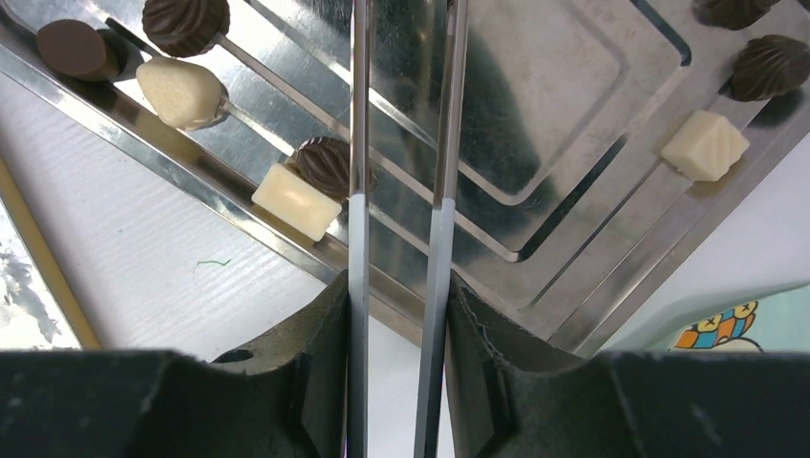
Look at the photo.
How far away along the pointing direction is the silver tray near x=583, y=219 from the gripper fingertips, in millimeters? The gripper's remaining advance to be level with the silver tray near x=583, y=219 is 57 millimeters.
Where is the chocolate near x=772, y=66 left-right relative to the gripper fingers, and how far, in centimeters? In the left-right direction, the chocolate near x=772, y=66 is displaced from the claw by 17.0 centimeters to the right.
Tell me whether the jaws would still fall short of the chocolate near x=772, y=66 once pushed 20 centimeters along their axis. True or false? false
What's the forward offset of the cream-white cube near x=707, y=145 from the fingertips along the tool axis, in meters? Measured along the approach axis, the fingertips are short of the cream-white cube near x=707, y=145 by 0.070 meters.
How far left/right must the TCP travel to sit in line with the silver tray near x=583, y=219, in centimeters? The left/right displacement of the silver tray near x=583, y=219 relative to the tool tip is 9.5 centimeters to the right.
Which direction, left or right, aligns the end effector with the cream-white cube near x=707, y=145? In this image, the cream-white cube near x=707, y=145 sits on the gripper's right.
